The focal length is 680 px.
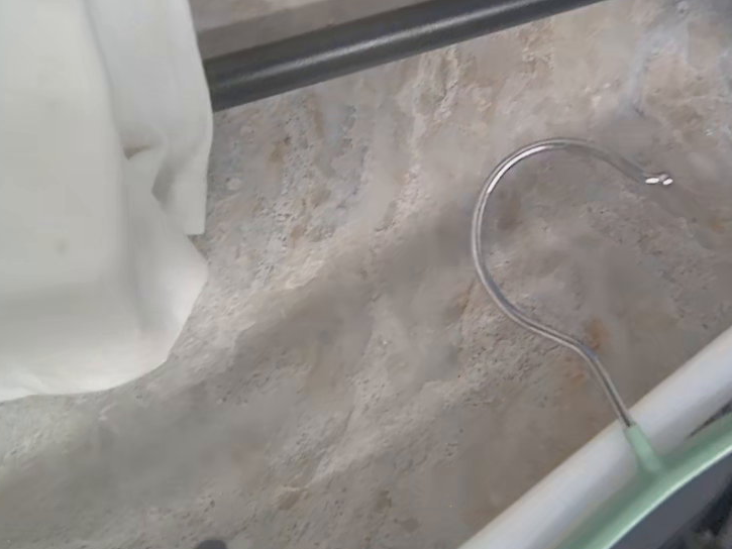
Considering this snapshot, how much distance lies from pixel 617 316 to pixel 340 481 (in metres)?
0.124

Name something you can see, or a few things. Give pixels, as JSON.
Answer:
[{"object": "mint green hanger", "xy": [729, 429]}]

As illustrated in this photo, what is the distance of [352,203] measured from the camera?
0.894 feet

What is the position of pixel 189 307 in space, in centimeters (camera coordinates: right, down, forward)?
(-6.1, 0.9, 25.9)

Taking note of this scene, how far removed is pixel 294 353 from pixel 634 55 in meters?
0.191

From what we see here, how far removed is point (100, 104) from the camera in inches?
7.71

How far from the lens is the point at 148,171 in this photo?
239mm

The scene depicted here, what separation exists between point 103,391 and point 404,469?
110 millimetres

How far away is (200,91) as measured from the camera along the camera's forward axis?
233 millimetres

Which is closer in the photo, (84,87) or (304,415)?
(84,87)

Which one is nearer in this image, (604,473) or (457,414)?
(604,473)

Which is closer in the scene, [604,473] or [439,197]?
[604,473]

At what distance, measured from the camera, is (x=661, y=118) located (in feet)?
0.931

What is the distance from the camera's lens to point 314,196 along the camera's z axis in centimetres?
27.2

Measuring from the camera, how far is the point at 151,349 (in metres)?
0.245

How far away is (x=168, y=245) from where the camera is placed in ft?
0.809

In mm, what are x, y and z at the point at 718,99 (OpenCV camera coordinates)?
(163, -75, 286)

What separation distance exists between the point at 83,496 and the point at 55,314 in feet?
0.220
